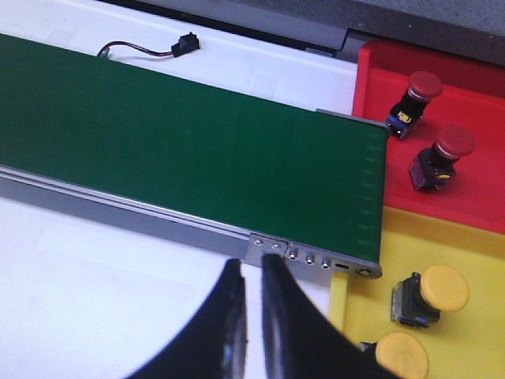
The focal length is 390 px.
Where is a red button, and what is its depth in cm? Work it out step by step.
Position in the image: (423, 82)
Edges: (409, 84), (442, 84)
Span in the image = 442 - 409 = 33 px
Actual span ≈ 3.6 cm
Depth = focal length * actual span / span in the image = 390 * 3.6 / 33 = 42.5 cm
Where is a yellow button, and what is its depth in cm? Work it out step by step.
Position in the image: (444, 287)
Edges: (420, 288), (468, 288)
Span in the image = 468 - 420 = 48 px
Actual span ≈ 3.8 cm
Depth = focal length * actual span / span in the image = 390 * 3.8 / 48 = 30.9 cm
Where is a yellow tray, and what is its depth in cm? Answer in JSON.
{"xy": [465, 343], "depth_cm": 36.3}
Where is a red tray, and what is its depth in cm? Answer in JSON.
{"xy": [470, 102], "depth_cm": 53.3}
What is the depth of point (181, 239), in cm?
39.4
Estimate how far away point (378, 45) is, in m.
0.518
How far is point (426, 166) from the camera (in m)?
0.422
